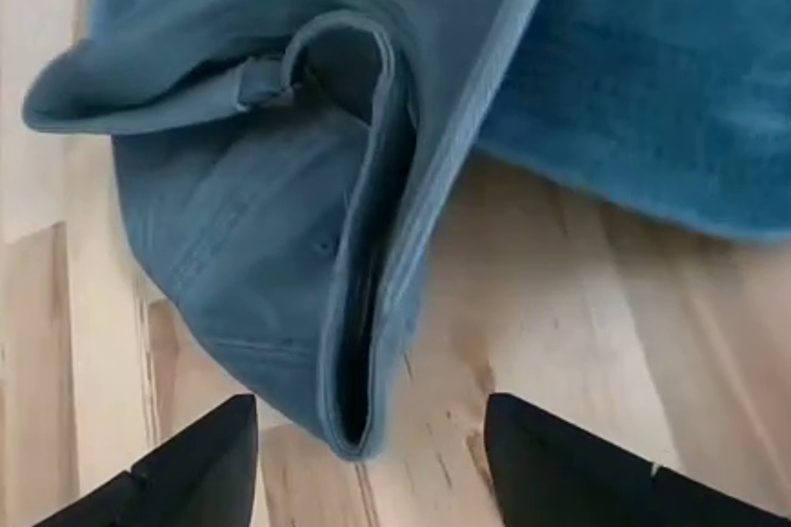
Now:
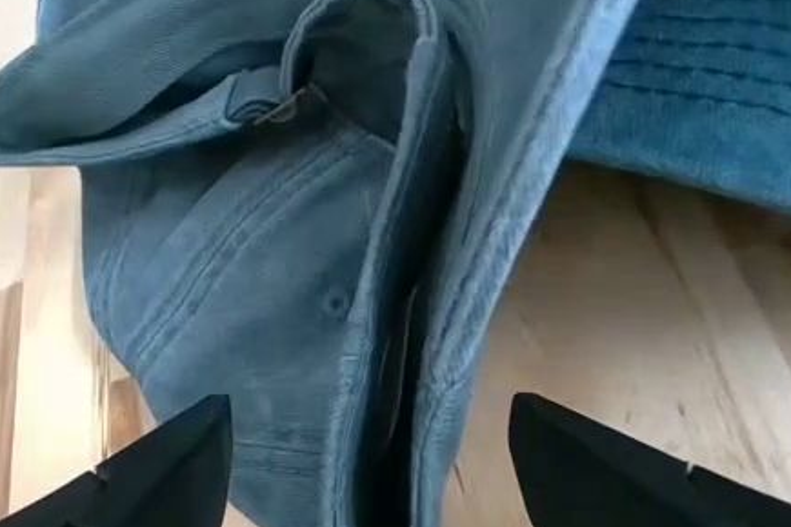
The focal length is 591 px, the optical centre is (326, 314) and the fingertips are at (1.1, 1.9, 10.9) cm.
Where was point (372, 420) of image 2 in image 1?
[347, 333]
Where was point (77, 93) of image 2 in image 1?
[117, 76]
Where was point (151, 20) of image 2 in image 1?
[181, 21]
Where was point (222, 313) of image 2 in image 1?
[240, 253]
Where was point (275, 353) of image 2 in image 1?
[280, 283]
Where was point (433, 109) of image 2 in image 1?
[392, 114]
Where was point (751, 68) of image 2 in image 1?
[596, 103]
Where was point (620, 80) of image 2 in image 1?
[513, 104]
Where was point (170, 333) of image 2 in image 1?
[199, 267]
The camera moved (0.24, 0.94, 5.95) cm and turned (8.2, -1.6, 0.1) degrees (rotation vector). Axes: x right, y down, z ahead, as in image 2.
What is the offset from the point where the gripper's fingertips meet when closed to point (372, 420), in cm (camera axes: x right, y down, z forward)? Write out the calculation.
Same point in image 1: (347, 333)
Lens distortion: small
With the camera's turn undone = (347, 333) rotated by (-8.2, 1.6, -0.1) degrees = (364, 419)
Disparity in x = 364 − 372 = -8 px, too small to triangulate
Depth by eye ≈ 8.9 cm
Right of the camera = (x − centre x) × depth ÷ focal length = (372 − 326) × 8.9 ÷ 591 = 0.7 cm
Down from the camera = (y − centre y) × depth ÷ focal length = (420 − 314) × 8.9 ÷ 591 = 1.6 cm
From the fingertips = (right, down, depth) − fingertips = (0.7, 1.6, 8.9) − (1.1, 1.9, 10.9) = (-0.4, -0.3, -2.0) cm
Would closing now pinch that exact spot? yes
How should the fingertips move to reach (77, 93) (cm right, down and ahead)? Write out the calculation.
Same point in image 1: (117, 76)
Lens distortion: small
With the camera's turn undone = (117, 76) rotated by (-8.2, 1.6, -0.1) degrees = (144, 172)
Disparity in y = 172 − 93 = 79 px
Pixels from centre = 172 − 314 = -142 px
Depth = (focal length × move down − pixels from centre × move ahead) ÷ disparity = (591 × 0.94 − (-142) × 5.95) ÷ 79 = (555.54 − (-844.9)) ÷ 79 = 1400.44 ÷ 79 = 17.7 cm
Right of the camera = (x − centre x) × depth ÷ focal length = (77 − 326) × 17.7 ÷ 591 = -7.5 cm
Down from the camera = (y − centre y) × depth ÷ focal length = (93 − 314) × 17.7 ÷ 591 = -6.6 cm
From the fingertips = (right, down, depth) − fingertips = (-7.5, -6.6, 17.7) − (1.1, 1.9, 10.9) = (-8.6, -8.5, 6.8) cm
Would closing now pinch that exact spot? no
